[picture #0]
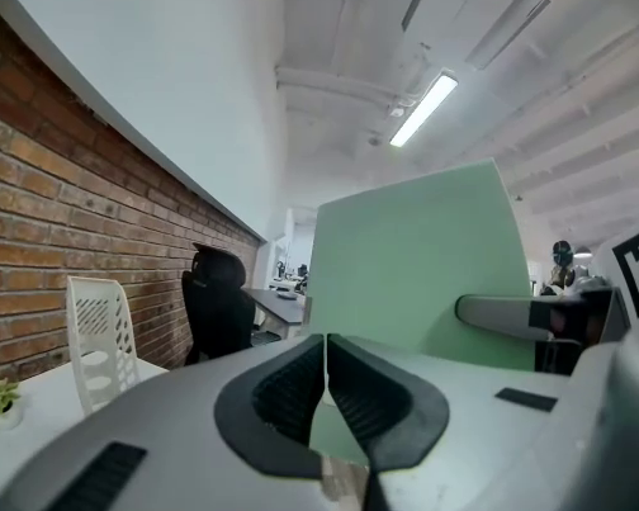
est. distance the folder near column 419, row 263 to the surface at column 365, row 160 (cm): 358
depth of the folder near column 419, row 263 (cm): 18
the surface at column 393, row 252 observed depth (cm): 20
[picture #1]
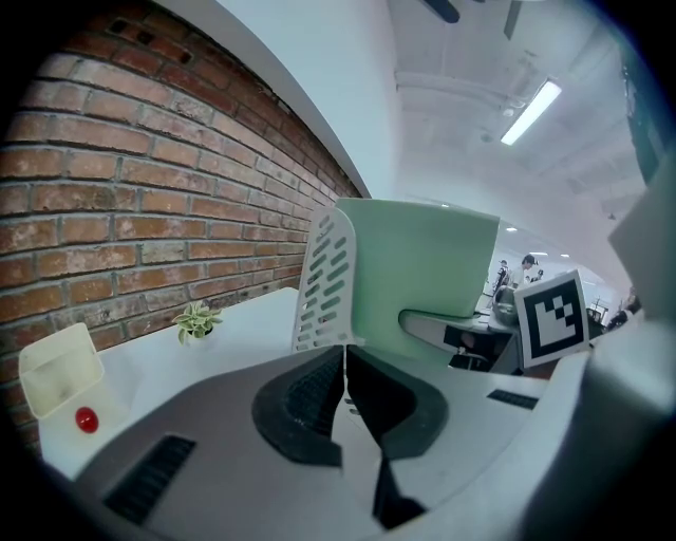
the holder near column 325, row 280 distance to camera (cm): 24
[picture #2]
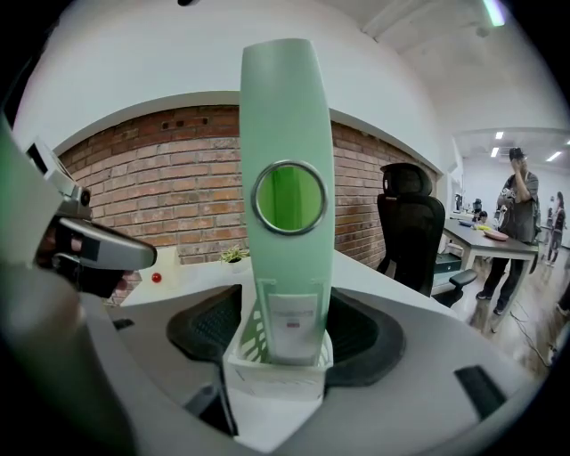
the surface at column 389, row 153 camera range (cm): 88
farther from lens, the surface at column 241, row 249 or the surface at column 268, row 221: surface at column 241, row 249
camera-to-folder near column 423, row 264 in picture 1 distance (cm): 17
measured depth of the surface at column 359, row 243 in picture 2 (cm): 88
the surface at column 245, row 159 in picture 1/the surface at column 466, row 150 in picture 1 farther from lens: surface at column 466, row 150 in picture 1
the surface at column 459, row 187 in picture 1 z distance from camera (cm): 237
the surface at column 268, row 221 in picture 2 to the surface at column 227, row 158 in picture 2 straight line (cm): 61
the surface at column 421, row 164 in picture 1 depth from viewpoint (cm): 251
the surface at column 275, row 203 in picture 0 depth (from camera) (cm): 295
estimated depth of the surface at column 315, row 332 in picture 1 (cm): 25
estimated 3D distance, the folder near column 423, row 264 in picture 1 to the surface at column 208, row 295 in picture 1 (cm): 56
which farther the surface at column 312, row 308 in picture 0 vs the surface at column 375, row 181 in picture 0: surface at column 375, row 181 in picture 0
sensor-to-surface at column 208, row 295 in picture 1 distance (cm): 40
